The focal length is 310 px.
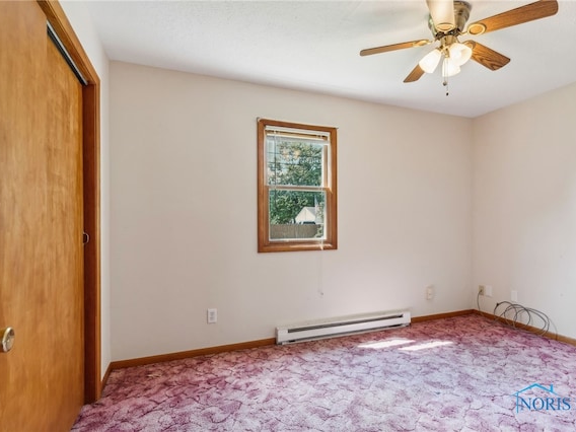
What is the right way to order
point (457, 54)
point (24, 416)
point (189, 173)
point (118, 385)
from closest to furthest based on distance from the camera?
point (24, 416), point (457, 54), point (118, 385), point (189, 173)

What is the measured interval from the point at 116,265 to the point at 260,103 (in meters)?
1.86

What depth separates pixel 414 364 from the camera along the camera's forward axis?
248 cm

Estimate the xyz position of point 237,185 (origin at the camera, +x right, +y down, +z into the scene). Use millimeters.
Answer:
(-453, -281, 2828)

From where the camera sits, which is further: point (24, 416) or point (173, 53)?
point (173, 53)

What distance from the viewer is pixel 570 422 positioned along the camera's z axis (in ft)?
5.67

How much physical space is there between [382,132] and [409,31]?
4.69 ft

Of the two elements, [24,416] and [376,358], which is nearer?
[24,416]

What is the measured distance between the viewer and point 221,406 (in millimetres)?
1976

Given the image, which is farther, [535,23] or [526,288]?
[526,288]

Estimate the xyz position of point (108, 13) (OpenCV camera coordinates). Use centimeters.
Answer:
(-110, -124, 194)

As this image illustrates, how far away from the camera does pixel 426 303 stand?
3.56 m

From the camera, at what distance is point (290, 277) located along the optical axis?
301cm

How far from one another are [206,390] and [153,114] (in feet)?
7.10

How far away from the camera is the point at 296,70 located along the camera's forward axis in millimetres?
2626

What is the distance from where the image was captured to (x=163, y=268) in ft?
8.55

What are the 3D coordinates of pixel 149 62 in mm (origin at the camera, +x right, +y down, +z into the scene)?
(-1107, -1233, 2518)

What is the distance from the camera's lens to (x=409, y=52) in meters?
2.29

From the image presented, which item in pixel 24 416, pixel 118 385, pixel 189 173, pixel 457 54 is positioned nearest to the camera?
pixel 24 416

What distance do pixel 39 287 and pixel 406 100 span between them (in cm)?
341

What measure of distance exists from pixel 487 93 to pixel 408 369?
2.76m

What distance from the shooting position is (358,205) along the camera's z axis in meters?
3.28

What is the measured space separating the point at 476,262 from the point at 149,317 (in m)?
3.70
